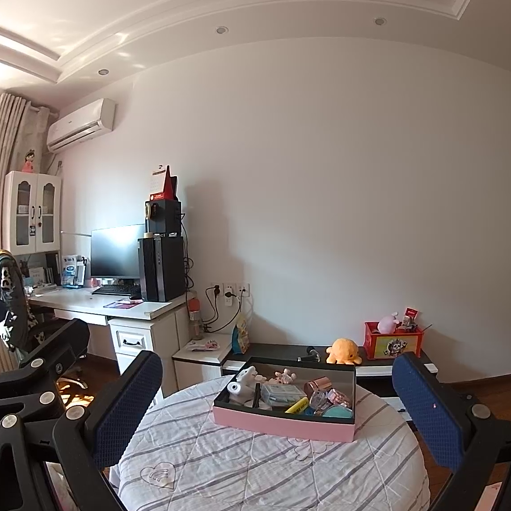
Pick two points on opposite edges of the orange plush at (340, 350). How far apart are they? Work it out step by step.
Real size: about 18.3 cm
Edge pixels: (326, 350), (359, 352)
Size in the image = sqrt((359 - 326)^2 + (352 - 350)^2) = 33 px
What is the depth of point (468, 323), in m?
1.549
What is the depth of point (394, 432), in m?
0.451
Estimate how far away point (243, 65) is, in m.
1.582
